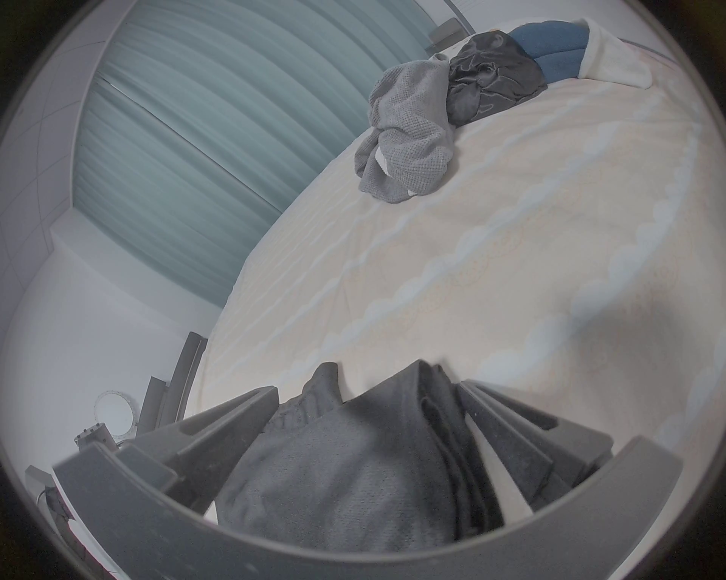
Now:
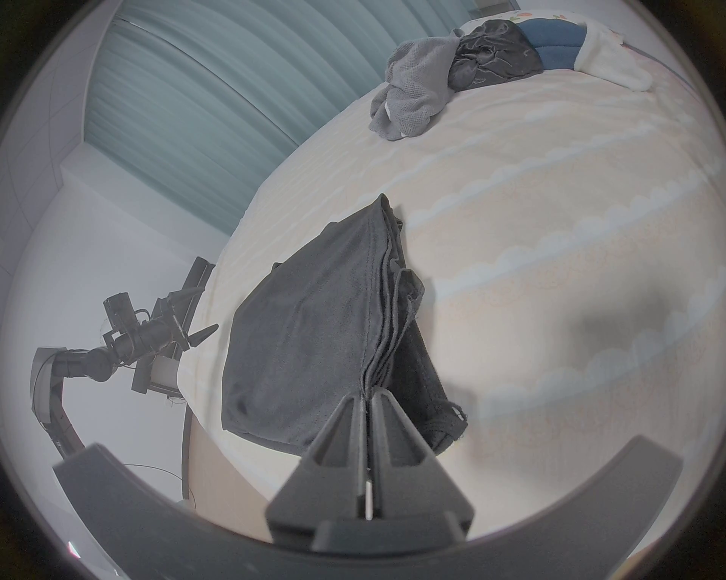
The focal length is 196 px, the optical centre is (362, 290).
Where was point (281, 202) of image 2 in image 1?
[264, 286]
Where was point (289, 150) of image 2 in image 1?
[273, 218]
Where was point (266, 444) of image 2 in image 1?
out of view
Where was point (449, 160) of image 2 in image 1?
[518, 236]
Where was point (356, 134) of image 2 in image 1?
[341, 198]
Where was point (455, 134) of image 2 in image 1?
[501, 186]
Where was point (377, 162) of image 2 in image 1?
[383, 240]
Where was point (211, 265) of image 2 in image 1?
[204, 342]
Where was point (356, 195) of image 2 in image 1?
[361, 298]
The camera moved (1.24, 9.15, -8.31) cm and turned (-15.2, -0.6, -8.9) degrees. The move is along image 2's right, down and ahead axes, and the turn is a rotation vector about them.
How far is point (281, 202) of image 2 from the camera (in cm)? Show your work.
Same point in image 1: (264, 286)
Lens distortion: too large to triangulate
Estimated depth ~ 53.2 cm
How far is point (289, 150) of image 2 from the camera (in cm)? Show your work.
Same point in image 1: (273, 218)
Lens distortion: too large to triangulate
Estimated depth ~ 132.4 cm
